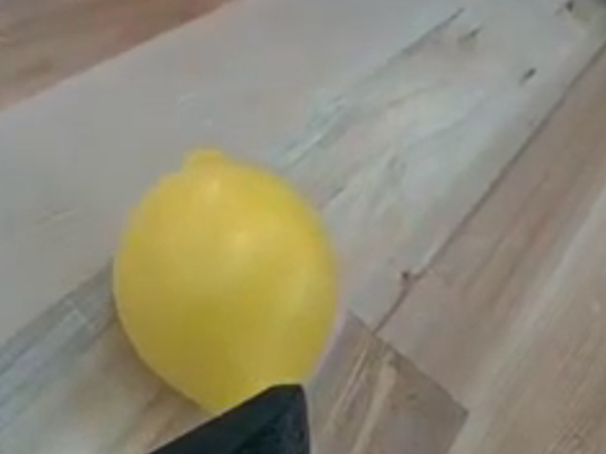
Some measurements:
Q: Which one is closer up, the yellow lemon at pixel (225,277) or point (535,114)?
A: the yellow lemon at pixel (225,277)
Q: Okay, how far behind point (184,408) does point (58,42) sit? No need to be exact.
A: roughly 5 centimeters
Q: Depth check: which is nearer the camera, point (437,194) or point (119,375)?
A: point (119,375)
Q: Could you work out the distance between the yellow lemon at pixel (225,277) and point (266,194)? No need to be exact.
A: roughly 2 centimeters
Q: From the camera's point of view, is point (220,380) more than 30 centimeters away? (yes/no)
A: no
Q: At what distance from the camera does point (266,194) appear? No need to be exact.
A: roughly 17 centimeters
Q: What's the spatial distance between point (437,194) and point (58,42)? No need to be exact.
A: roughly 11 centimeters
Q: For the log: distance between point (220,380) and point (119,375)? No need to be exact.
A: roughly 3 centimeters
